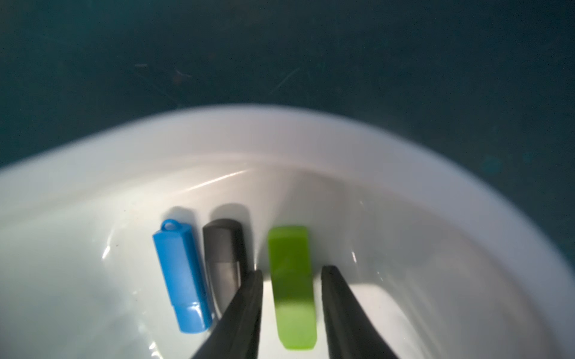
Say whether the blue drive located at x=174, y=242 is left of the gripper. Yes or no?
yes
up or down in the cam view to aim at the blue drive located at x=174, y=242
up
